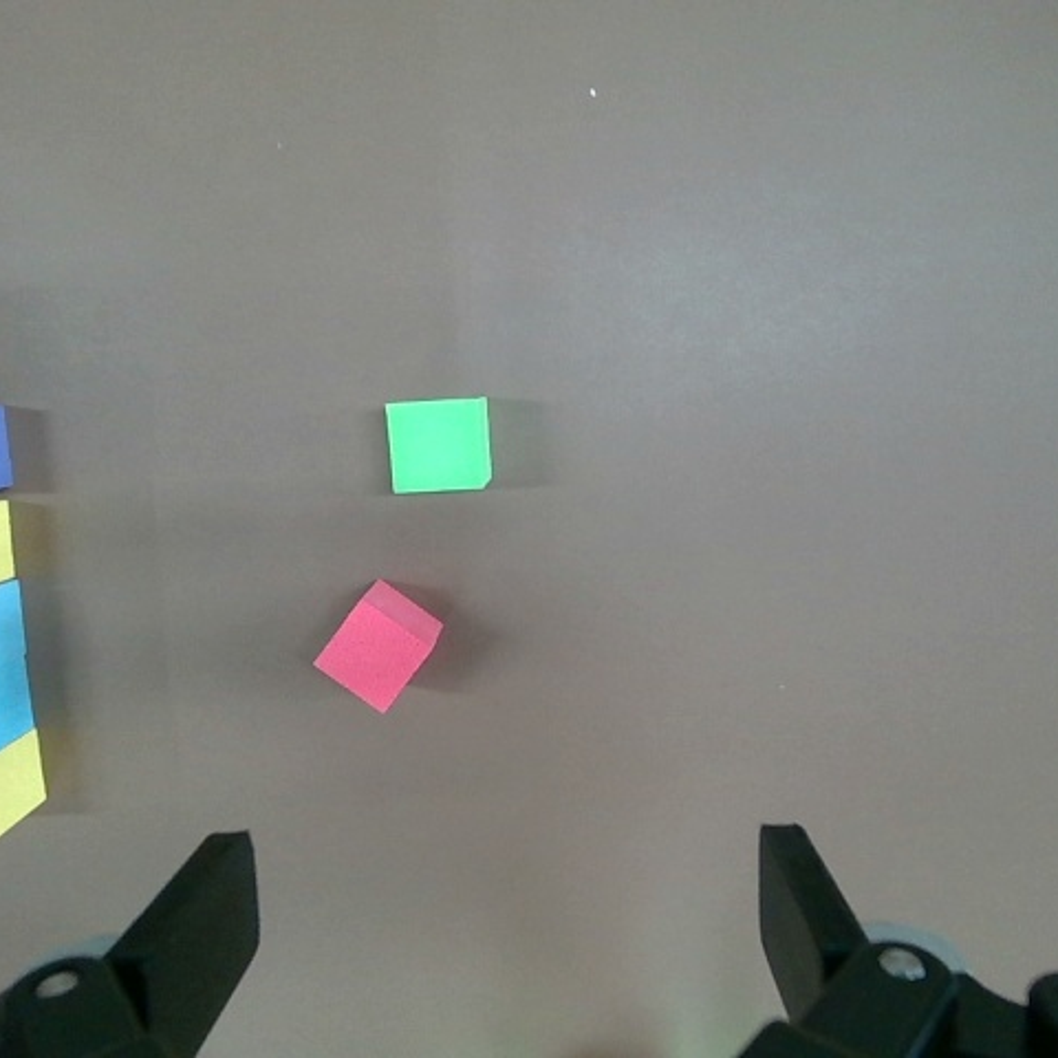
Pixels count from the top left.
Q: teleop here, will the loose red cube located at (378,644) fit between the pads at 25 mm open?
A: No.
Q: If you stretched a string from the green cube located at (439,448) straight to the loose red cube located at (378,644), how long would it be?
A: Around 142 mm, point to point.
